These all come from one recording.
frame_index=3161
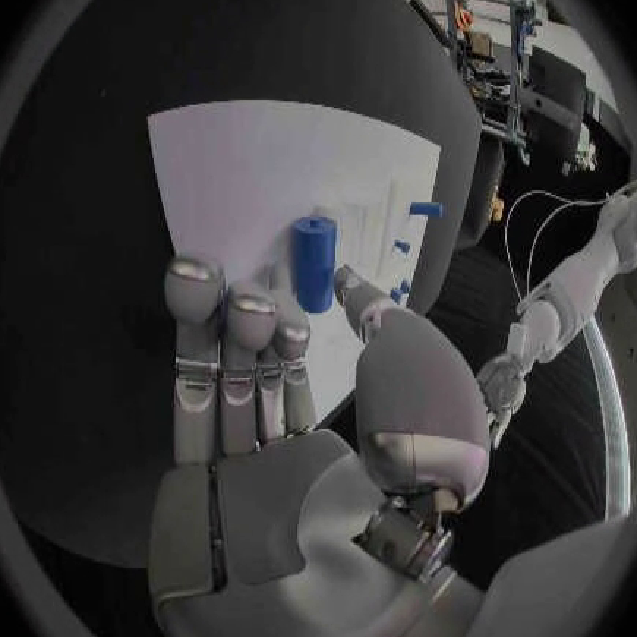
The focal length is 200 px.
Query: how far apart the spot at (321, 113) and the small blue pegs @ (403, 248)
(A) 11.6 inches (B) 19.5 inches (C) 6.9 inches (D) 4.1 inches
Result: C
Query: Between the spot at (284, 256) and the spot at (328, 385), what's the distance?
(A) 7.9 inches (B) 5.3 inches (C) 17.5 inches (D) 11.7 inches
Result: A
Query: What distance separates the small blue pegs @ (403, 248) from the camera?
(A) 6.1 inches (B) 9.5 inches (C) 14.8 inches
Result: B
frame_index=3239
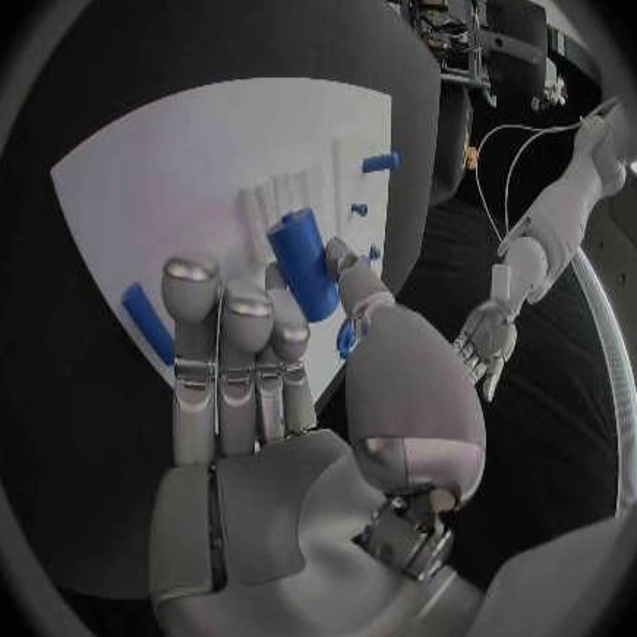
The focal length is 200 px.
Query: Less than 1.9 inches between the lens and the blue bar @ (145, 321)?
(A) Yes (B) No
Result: B
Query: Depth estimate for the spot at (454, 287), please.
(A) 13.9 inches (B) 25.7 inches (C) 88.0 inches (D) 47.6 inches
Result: D
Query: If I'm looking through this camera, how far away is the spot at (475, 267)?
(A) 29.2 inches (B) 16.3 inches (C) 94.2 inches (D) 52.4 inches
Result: D
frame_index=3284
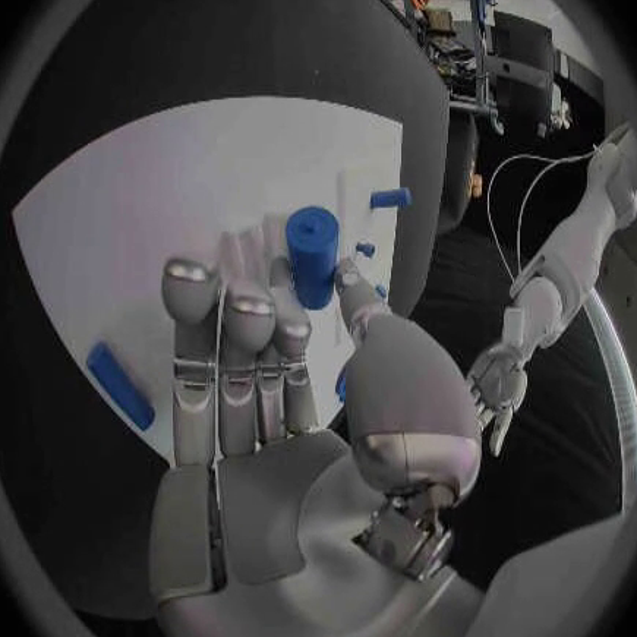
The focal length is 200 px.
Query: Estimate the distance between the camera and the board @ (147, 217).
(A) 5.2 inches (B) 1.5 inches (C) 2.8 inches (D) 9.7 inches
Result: C
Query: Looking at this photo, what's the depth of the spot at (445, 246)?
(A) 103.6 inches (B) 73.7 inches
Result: B
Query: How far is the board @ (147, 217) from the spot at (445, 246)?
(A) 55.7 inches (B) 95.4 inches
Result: B
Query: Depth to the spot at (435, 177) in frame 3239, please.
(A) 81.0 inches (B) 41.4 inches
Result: B
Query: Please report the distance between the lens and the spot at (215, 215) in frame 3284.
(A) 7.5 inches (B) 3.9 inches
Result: B
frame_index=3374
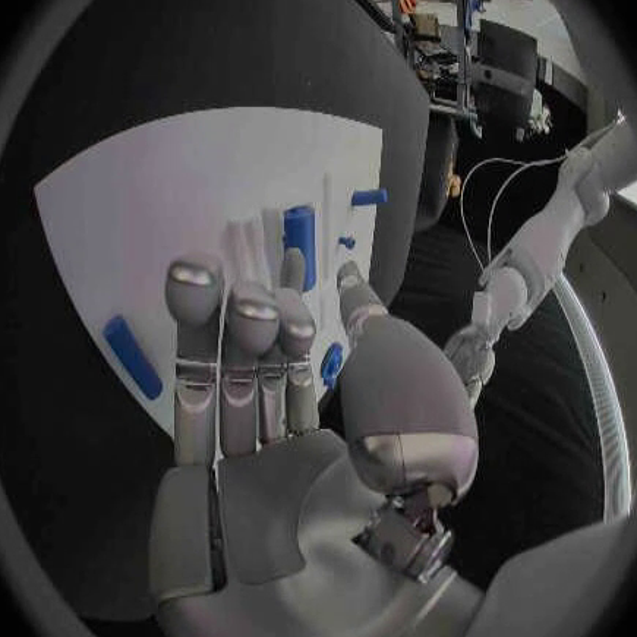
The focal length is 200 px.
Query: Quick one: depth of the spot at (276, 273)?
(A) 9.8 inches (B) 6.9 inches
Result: B
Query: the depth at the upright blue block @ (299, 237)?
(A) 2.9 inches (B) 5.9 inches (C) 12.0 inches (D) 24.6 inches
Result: B
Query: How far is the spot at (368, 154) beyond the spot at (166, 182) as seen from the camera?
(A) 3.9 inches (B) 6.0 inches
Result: B
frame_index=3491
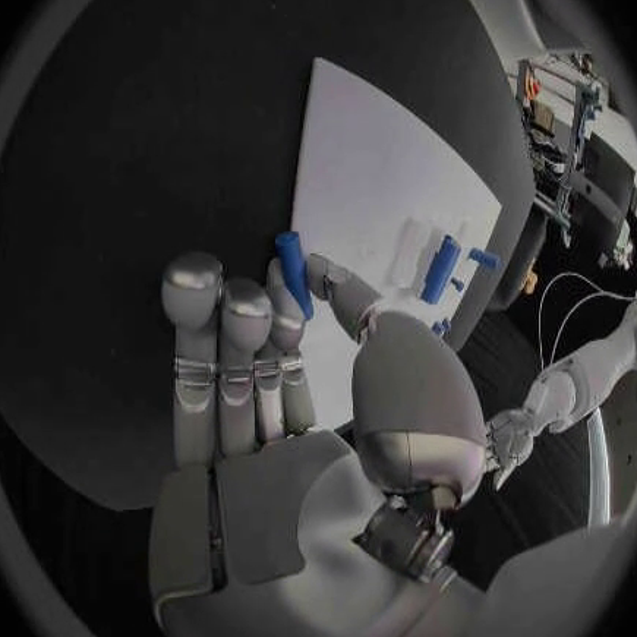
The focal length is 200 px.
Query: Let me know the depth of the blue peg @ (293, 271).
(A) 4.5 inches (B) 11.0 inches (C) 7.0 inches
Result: A
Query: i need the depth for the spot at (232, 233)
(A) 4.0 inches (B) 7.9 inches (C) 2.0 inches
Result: A
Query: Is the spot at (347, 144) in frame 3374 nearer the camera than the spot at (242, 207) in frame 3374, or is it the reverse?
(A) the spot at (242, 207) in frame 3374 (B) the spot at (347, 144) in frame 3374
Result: A
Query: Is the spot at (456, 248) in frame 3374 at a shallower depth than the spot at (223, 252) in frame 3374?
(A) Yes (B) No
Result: B
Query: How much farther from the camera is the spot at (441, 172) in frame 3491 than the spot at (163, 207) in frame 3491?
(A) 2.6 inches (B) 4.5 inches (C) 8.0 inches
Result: A
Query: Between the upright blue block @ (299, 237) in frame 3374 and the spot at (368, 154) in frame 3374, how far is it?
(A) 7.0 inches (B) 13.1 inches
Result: A
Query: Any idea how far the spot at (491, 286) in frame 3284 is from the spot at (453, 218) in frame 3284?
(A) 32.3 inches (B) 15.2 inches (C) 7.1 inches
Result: A
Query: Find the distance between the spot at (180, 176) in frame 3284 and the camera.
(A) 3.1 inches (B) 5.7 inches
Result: A
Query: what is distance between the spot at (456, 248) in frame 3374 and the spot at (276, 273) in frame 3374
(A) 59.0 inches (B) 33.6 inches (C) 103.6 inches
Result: C
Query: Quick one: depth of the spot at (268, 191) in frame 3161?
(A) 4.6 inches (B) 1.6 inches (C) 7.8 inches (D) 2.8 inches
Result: A
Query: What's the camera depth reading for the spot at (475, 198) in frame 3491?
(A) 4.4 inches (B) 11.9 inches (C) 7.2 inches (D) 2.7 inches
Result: C
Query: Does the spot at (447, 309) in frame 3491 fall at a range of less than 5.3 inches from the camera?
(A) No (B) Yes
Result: A
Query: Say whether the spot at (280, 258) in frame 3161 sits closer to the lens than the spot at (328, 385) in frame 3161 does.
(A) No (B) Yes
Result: B
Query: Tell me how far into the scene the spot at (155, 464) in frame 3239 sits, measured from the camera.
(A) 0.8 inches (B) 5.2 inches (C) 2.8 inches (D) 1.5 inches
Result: B
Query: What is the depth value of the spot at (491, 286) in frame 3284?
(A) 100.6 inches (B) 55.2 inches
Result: B
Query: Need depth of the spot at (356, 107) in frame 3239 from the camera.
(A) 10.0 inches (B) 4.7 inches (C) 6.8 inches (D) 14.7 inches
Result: C
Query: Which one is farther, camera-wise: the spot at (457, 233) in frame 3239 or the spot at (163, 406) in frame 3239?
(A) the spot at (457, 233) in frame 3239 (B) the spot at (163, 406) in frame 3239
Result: A
